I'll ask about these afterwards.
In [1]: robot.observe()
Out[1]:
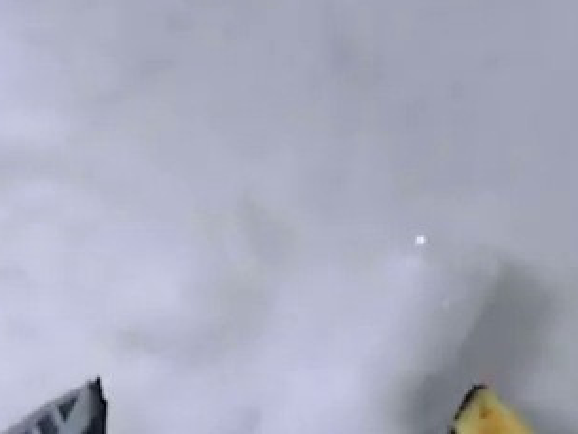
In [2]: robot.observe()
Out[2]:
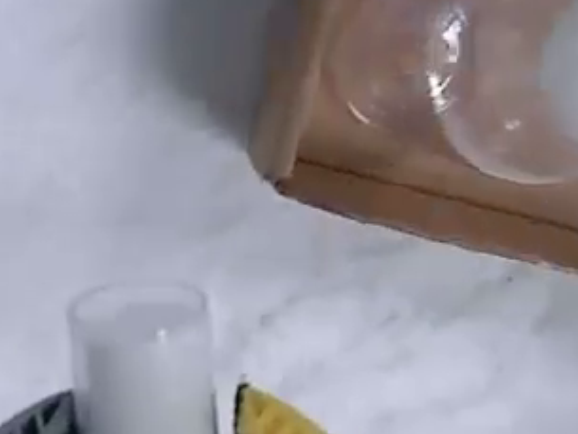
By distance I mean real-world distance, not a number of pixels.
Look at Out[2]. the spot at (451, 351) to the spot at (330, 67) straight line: 8.7 cm
